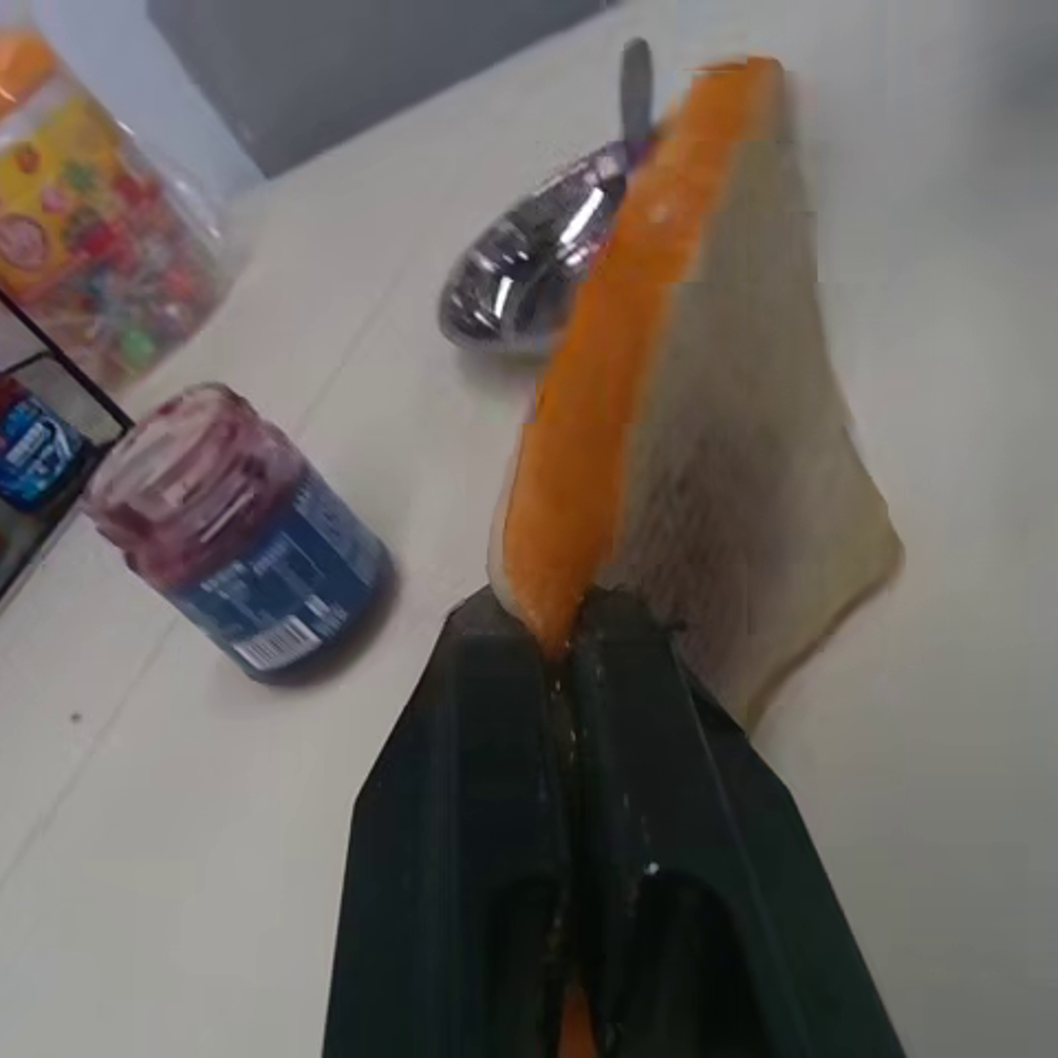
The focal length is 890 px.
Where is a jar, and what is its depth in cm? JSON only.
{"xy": [217, 512], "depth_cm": 22.5}
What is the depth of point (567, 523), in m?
0.08
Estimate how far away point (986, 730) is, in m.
0.15
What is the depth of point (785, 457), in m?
0.14
